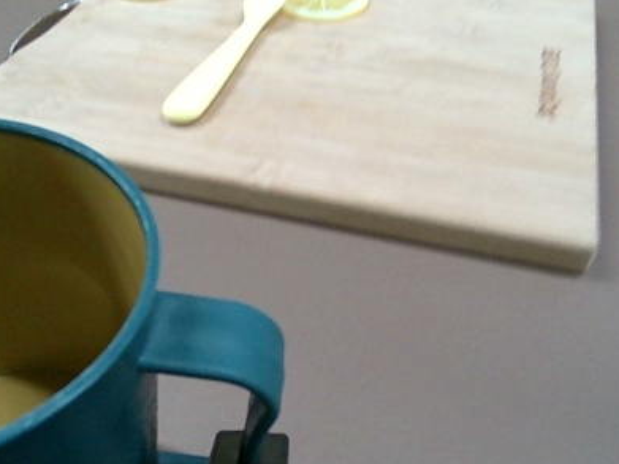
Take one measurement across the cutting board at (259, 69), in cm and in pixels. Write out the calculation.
True size: about 32.3 cm
Opposite edges: (52, 29), (596, 134)
Size in pixels = sqrt((596 - 52)^2 + (134 - 29)^2) = 554 px
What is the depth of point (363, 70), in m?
0.34
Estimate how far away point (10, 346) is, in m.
0.16
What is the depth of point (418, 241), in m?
0.27
